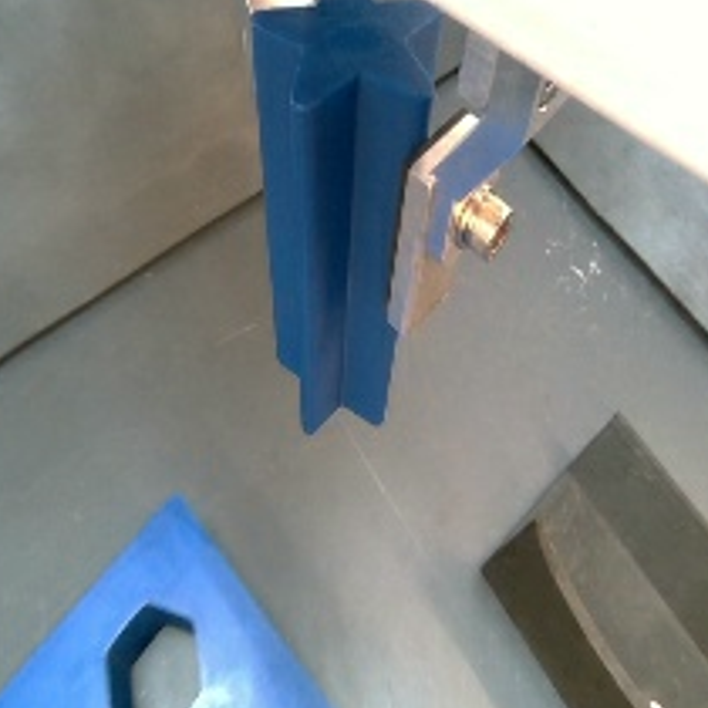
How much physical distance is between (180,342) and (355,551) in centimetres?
15.3

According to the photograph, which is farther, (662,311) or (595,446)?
(662,311)

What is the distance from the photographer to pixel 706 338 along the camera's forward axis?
0.41m

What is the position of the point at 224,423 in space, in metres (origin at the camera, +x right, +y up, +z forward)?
(-0.082, -0.033, 0.329)

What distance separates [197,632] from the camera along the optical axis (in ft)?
0.78

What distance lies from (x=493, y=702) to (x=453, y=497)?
0.09 metres

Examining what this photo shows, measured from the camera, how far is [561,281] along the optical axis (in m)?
0.41

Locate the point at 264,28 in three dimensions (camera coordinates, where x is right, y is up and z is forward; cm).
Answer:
(-2.1, 5.6, 11.9)

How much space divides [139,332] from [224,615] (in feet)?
0.55

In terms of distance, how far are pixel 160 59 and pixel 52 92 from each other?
6.9 centimetres

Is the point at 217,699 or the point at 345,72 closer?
the point at 345,72

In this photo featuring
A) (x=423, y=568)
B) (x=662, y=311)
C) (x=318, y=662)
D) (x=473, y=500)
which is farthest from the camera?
(x=662, y=311)

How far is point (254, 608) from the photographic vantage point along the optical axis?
0.801ft

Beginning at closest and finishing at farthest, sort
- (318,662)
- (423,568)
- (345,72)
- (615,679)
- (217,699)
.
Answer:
(345,72) < (217,699) < (615,679) < (318,662) < (423,568)

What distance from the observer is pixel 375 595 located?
304 mm

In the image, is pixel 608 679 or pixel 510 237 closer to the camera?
pixel 608 679

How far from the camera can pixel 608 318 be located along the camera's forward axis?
402 millimetres

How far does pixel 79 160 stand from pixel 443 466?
0.897 ft

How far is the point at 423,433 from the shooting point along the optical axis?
345mm

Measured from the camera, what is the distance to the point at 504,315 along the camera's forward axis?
39.0 cm

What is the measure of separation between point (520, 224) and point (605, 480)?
6.53 inches

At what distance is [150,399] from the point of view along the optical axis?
327mm

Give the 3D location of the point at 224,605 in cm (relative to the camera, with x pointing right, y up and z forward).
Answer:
(-6.0, -8.8, 24.3)
